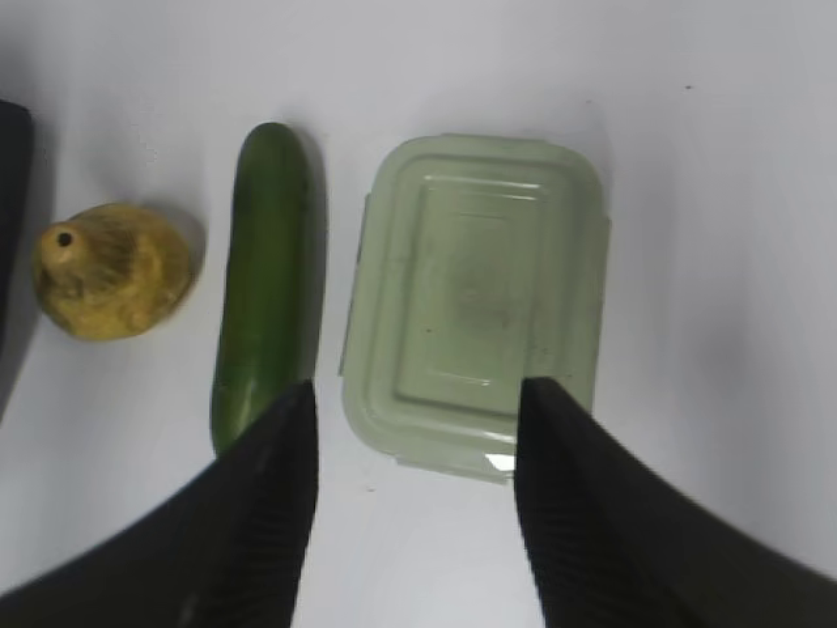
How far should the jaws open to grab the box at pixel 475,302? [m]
0.106 m
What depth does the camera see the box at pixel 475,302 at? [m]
0.268 m
